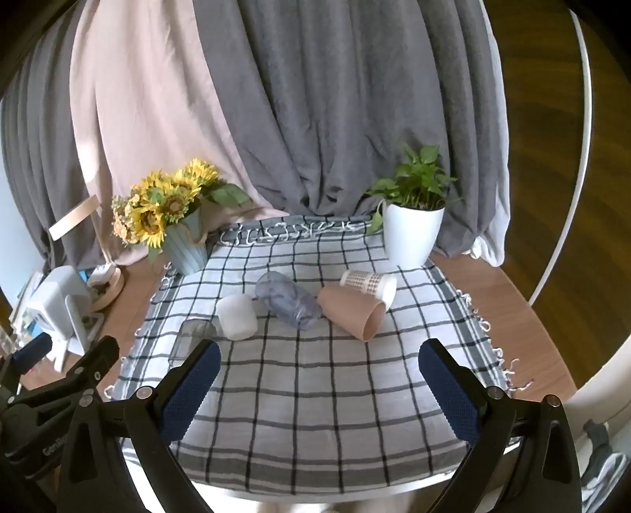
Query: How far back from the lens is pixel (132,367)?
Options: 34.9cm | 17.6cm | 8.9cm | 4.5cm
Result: 34.9cm
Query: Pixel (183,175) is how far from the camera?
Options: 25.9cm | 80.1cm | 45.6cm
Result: 45.6cm
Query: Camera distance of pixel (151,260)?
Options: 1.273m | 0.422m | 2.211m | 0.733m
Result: 0.422m
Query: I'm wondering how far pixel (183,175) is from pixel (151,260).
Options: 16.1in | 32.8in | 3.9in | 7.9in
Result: 7.9in
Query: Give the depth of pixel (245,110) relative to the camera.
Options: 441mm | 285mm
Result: 441mm
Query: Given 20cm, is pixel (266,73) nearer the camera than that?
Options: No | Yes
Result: No
